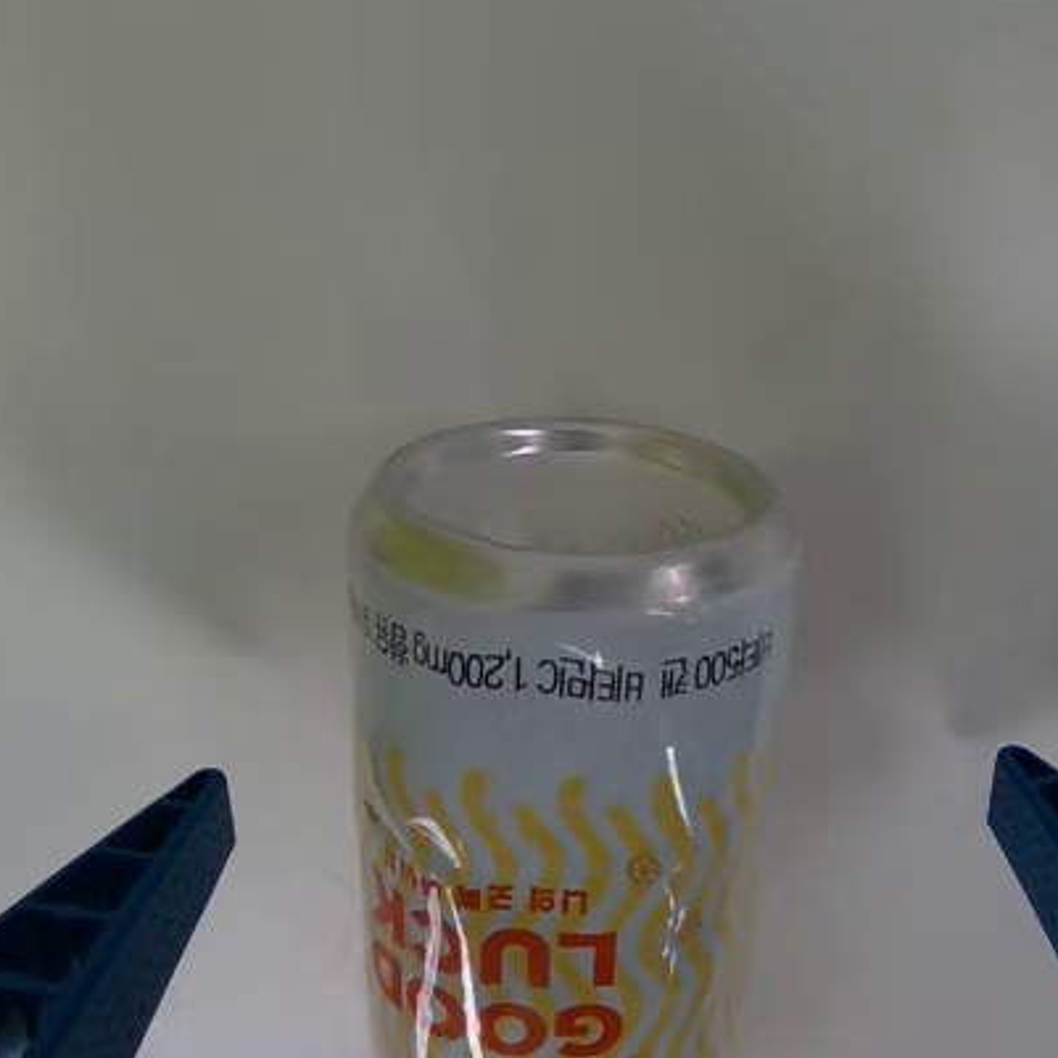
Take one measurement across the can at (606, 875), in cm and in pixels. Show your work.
True size ≈ 4.4 cm
Edges: (365, 875), (745, 875)
Size in the image = 745 - 365 = 380 px
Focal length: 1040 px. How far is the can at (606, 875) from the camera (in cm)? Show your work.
Distance from the camera = focal length × true size / size in the image = 1040 × 4.4 / 380 = 12.0 cm
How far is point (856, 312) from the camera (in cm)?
13.3
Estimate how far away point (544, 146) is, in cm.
13.3
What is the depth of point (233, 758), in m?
0.175
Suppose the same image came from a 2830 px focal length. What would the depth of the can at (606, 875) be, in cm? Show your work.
Distance from the camera = focal length × true size / size in the image = 2830 × 4.4 / 380 = 32.8 cm
